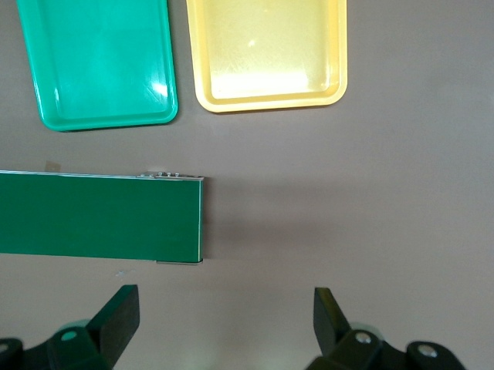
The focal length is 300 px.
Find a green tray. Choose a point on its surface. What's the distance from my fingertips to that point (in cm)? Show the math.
Where the fingertips would meet: pixel (229, 294), depth ≈ 16.4 cm
Green tray: pixel (100, 55), depth ≈ 53.5 cm
Forward = object depth − fingertip depth = 53.5 − 16.4 = 37.1 cm
Right of the fingertips ≈ -25.7 cm
Down from the fingertips ≈ -29.6 cm
Straight-line distance = √(forward² + right² + down²) = √(37.1² + (-25.7)² + (-29.6)²) = 54.0 cm
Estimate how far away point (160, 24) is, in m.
0.514
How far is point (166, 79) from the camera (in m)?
0.537
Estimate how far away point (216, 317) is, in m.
0.631
